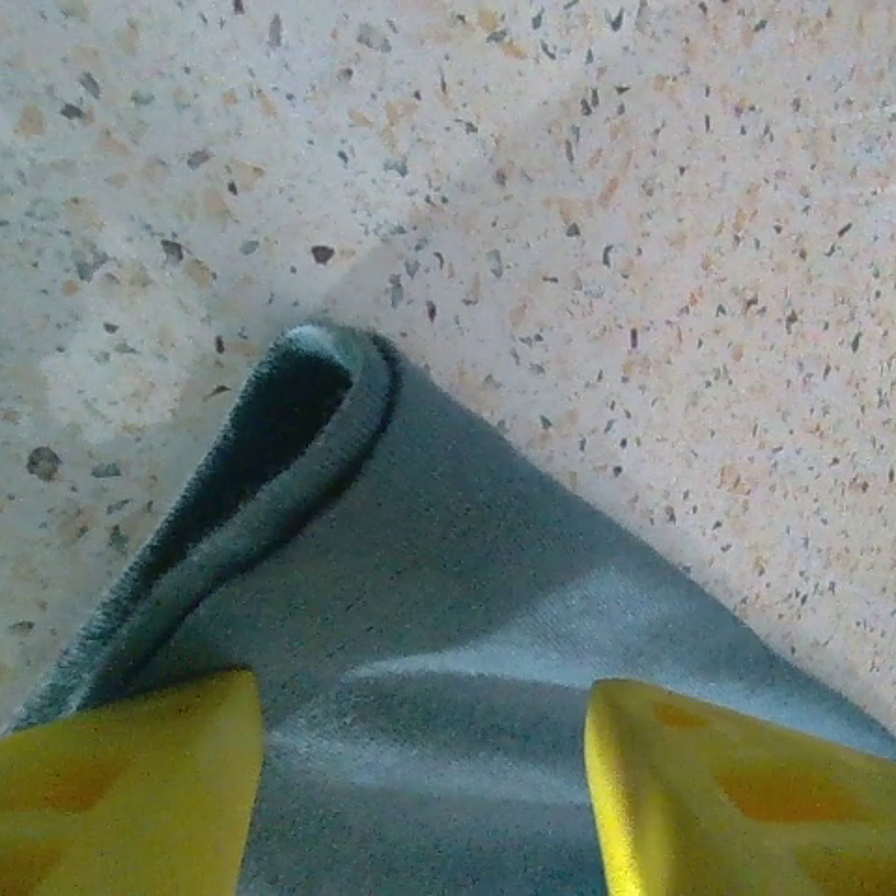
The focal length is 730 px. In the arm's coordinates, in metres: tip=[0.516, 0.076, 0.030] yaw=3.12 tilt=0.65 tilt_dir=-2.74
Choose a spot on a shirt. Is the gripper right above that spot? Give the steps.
Shirt: at (430, 579)
Going straight down, the gripper lands at: (368, 670)
Offset right in the image ≈ 0.010 m
Offset up in the image ≈ 0.013 m
Image right, in the arm's axes = (cos(yaw), sin(yaw)) = (cos(3.12), sin(3.12)) = (-1.000, 0.022)
Image up, in the arm's axes = (-sin(yaw), cos(yaw)) = (-0.022, -1.000)
Move = offset right × image right + offset up × image up = 0.010 × (-1.000, 0.022) + 0.013 × (-0.022, -1.000) = (-0.010, -0.013) m
Target = tip + move = (0.516, 0.076) + (-0.010, -0.013) = (0.506, 0.063) m
Length of the move = √((-0.010)² + (-0.013)²) = 0.016 m
Lined up (within 0.02 m)? 0.016 < 0.02, so yes
